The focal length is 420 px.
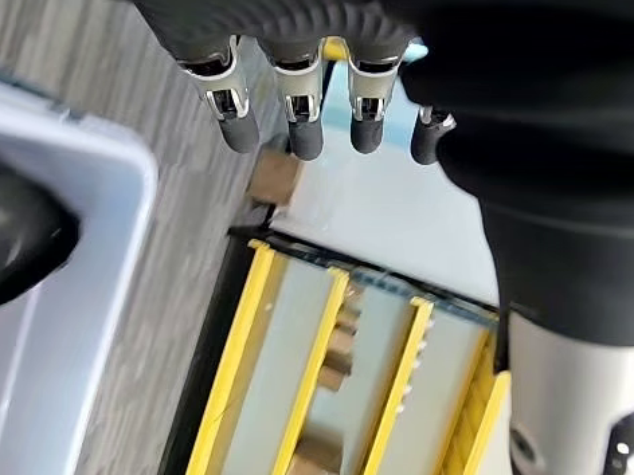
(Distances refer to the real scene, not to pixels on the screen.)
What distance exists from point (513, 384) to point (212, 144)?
1.133 metres

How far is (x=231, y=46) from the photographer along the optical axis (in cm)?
12.0

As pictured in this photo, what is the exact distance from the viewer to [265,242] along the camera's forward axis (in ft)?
4.717

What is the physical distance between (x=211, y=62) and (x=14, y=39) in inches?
26.62

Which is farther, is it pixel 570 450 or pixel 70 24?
pixel 70 24

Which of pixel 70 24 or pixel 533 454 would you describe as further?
pixel 70 24

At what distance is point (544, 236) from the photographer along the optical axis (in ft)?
0.187

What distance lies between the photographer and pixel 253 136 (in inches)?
6.93

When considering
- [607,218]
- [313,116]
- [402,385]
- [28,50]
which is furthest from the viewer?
[402,385]

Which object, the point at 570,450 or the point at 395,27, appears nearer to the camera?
the point at 570,450

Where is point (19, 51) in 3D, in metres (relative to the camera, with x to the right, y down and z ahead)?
(-0.435, -0.273, 0.630)

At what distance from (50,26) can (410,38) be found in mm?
754

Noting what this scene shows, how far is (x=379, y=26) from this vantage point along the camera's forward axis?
87mm

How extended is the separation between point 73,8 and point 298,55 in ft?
2.400

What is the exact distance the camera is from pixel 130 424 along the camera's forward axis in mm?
1196

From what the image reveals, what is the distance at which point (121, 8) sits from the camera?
75.7cm

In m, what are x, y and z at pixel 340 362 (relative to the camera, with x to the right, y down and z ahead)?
(0.088, 0.465, 1.545)

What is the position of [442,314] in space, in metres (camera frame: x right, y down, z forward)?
(0.476, 0.293, 1.577)

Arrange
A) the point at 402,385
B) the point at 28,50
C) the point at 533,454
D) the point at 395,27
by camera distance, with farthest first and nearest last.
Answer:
1. the point at 402,385
2. the point at 28,50
3. the point at 395,27
4. the point at 533,454

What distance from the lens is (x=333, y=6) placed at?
7.8 centimetres

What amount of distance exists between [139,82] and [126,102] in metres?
0.049

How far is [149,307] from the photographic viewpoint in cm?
110.3
